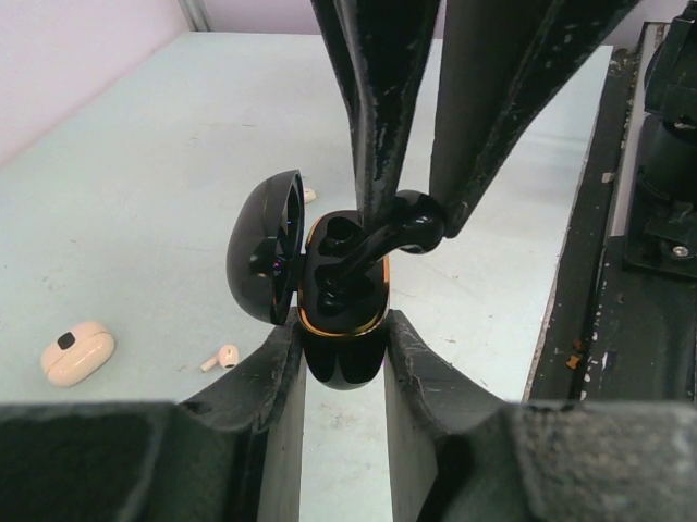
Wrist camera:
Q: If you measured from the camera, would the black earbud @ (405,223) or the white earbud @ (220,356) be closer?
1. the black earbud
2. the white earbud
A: 1
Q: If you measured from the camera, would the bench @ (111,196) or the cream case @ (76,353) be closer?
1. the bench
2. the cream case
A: 2
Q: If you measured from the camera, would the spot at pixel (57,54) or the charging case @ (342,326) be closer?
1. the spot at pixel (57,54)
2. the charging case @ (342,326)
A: 2
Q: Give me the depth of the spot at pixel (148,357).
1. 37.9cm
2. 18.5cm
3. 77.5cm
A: 1
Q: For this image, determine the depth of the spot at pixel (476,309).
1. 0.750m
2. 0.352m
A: 2
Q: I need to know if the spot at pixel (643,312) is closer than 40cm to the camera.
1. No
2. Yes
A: 2
